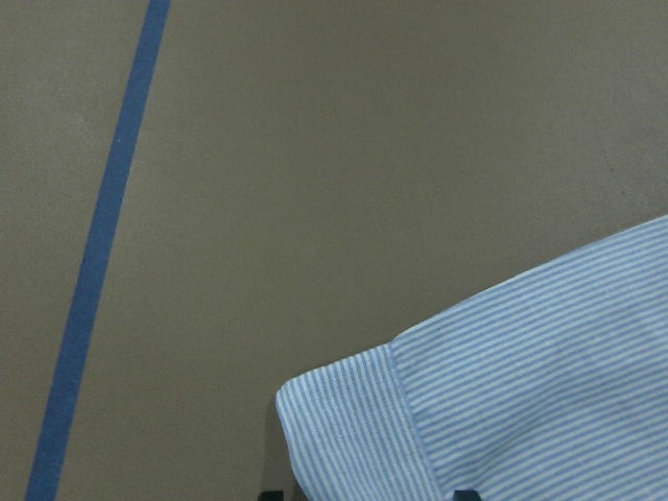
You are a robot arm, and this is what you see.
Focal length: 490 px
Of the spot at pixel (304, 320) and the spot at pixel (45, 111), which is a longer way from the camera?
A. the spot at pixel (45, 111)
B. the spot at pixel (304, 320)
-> A
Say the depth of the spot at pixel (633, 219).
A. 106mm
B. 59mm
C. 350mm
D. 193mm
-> D
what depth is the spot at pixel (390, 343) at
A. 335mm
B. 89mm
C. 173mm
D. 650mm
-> C
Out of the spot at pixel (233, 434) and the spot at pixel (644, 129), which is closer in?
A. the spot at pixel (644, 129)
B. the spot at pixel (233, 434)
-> B
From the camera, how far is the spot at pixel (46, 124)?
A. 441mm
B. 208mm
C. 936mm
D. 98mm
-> B
